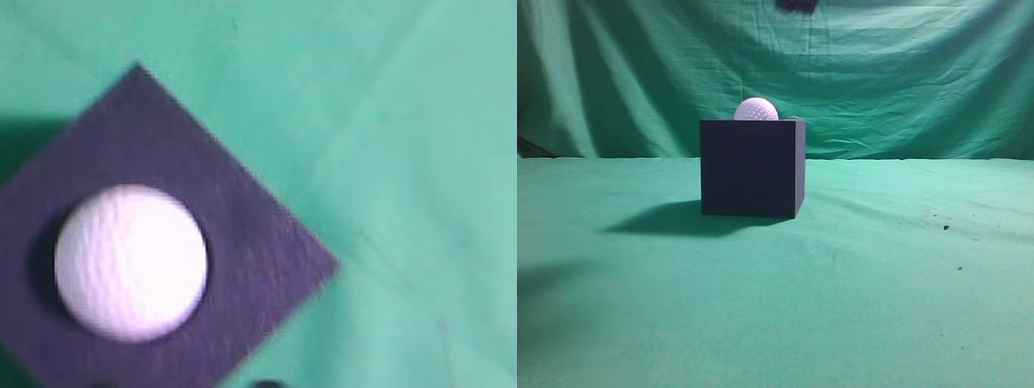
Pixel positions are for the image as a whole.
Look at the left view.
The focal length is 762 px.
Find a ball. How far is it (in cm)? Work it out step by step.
Position in the image: (130, 263)
Opposite edges: (131, 185), (131, 342)
Size in the image = 342 − 185 = 157 px
Actual size ≈ 4.1 cm
Depth = focal length × actual size ÷ size in the image = 762 × 4.1 ÷ 157 = 19.9 cm
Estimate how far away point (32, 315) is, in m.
0.204
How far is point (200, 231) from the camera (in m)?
0.207
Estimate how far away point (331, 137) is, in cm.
29.7
